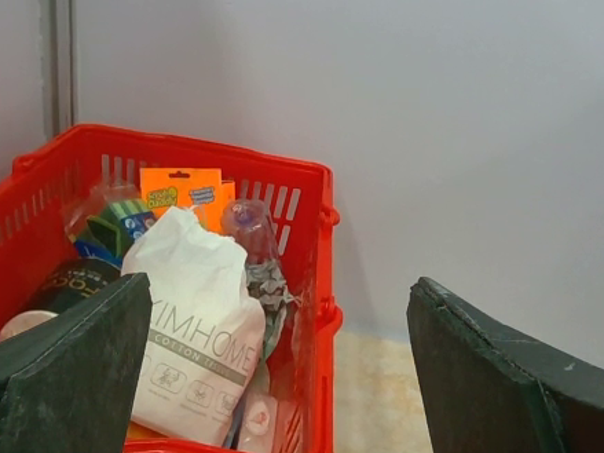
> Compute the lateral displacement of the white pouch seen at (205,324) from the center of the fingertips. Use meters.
0.052 meters to the left
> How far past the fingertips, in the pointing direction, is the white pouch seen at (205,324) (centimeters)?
11.7 centimeters
